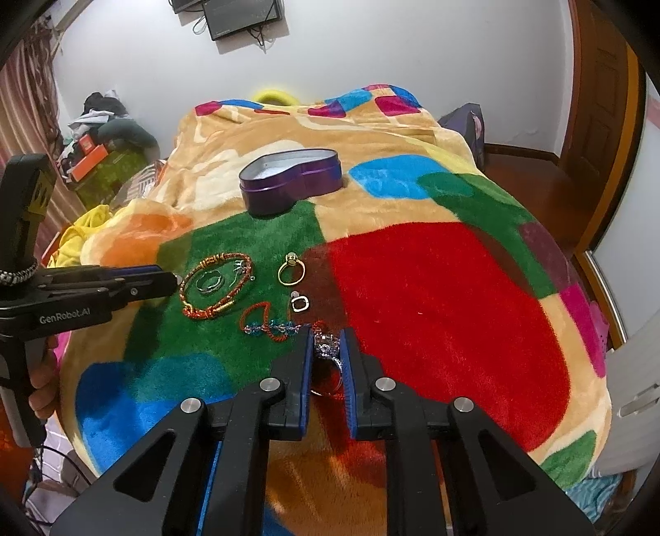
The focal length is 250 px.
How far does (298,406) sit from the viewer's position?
0.070 metres

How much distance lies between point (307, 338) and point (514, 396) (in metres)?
0.110

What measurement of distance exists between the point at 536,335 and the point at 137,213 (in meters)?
0.395

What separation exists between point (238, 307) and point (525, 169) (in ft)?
6.331

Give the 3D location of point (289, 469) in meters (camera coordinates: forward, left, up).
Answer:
(0.091, 0.015, -0.090)

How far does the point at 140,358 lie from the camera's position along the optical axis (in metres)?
0.126

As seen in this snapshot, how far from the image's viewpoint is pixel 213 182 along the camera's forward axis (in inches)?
12.35

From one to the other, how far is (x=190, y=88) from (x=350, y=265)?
1.705m

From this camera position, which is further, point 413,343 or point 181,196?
point 181,196

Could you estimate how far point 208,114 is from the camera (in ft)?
1.965

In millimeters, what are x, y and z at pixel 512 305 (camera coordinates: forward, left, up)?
(120, -113, -19)

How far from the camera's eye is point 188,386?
0.113m

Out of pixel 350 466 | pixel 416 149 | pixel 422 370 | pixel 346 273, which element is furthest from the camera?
pixel 416 149

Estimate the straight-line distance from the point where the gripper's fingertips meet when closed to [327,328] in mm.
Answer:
8

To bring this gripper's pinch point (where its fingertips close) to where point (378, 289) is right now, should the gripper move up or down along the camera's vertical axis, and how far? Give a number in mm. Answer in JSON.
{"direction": "up", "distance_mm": 27}

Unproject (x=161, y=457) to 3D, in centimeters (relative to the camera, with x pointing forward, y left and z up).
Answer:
(4.5, 4.4, -5.0)

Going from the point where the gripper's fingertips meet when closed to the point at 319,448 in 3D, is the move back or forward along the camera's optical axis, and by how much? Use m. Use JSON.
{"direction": "back", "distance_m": 0.034}

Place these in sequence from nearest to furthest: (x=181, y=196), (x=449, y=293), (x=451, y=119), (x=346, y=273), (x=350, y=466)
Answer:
(x=350, y=466), (x=449, y=293), (x=346, y=273), (x=181, y=196), (x=451, y=119)

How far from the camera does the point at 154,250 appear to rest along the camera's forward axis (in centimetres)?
20.1

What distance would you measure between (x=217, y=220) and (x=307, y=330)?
179mm

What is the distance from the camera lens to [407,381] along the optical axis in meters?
0.109

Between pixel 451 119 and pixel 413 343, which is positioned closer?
pixel 413 343

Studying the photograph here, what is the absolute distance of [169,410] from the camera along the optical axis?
102 millimetres

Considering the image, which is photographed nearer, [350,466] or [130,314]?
[350,466]

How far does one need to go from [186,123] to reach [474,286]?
87.8 cm

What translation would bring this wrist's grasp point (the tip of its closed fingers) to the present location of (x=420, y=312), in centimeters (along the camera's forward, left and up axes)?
(0.1, -5.2, 1.5)

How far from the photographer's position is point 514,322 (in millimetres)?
113
